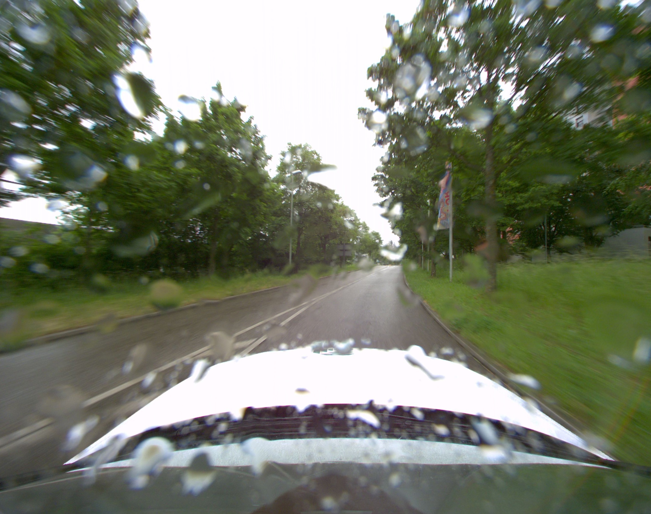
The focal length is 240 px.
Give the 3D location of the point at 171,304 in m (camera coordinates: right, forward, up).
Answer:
(-5.02, 7.71, -1.52)

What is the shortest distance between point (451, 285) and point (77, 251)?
19.4 m

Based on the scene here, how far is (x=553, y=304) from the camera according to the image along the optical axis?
5741mm

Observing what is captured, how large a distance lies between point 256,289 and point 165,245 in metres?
8.96

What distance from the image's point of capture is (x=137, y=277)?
669 inches

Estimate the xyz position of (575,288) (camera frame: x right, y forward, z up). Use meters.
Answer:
(5.86, 5.82, -0.78)

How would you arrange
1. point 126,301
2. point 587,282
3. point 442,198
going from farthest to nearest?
1. point 442,198
2. point 126,301
3. point 587,282

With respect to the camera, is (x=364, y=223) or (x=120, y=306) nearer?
(x=120, y=306)

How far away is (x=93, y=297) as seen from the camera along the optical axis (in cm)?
787

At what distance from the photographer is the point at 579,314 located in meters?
4.80

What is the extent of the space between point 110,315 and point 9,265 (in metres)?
11.4

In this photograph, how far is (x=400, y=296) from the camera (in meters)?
9.53

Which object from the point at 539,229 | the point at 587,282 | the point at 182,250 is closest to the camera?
the point at 587,282

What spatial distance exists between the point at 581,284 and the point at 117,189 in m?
12.9

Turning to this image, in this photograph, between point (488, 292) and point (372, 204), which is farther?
point (372, 204)

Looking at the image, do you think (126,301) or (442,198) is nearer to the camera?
(126,301)

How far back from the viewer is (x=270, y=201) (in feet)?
50.9

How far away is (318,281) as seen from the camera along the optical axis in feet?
60.7

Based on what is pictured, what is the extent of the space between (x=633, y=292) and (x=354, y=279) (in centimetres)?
1481

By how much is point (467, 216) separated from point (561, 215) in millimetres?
19870

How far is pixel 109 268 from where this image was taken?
1513 cm

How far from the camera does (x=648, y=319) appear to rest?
4028 millimetres

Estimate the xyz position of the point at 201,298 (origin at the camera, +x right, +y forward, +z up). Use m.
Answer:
(-4.70, 8.87, -1.53)
